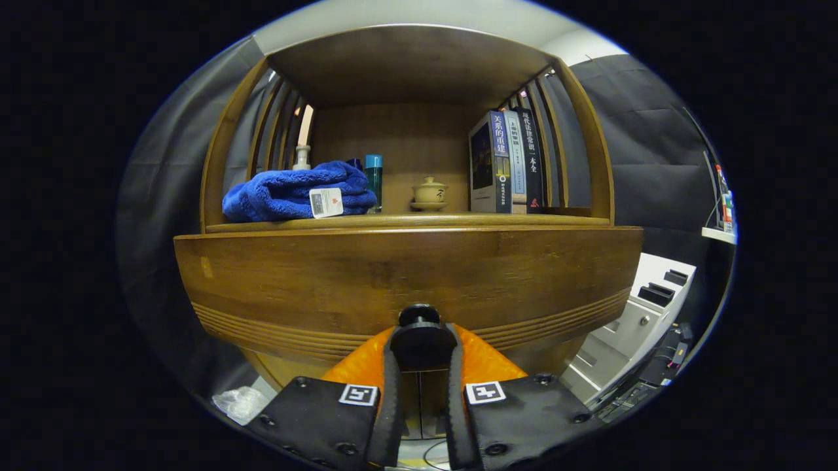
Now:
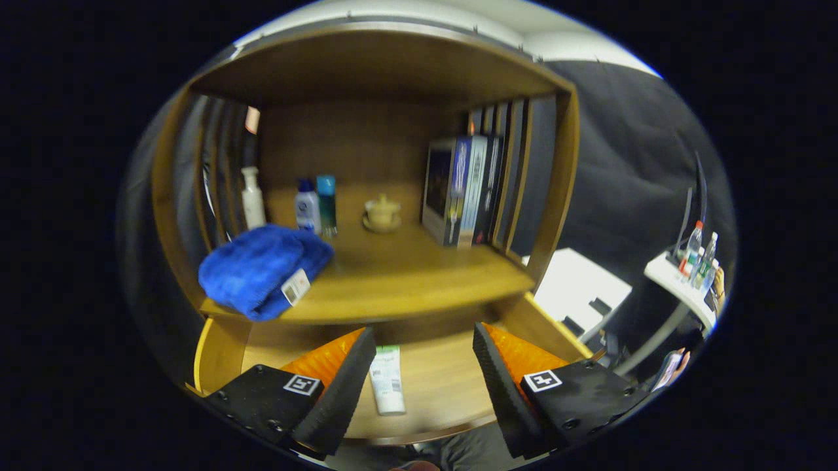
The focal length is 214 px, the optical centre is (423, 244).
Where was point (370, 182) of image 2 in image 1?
[416, 171]
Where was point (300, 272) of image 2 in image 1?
[335, 190]
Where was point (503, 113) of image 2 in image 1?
[524, 96]
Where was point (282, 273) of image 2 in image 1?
[314, 178]
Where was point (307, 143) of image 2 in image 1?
[356, 137]
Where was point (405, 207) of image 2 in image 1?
[453, 192]
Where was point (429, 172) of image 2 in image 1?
[472, 156]
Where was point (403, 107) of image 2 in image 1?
[440, 108]
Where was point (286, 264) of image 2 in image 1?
[321, 175]
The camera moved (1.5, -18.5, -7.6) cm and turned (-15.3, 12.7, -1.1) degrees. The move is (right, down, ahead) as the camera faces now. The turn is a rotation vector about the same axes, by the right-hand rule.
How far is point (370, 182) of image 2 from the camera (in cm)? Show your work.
Same point in image 1: (416, 171)
Lens distortion: too large to triangulate
Estimated depth ~ 55.0 cm
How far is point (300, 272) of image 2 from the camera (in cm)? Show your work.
Same point in image 1: (335, 190)
Lens distortion: too large to triangulate
Estimated depth ~ 26.5 cm
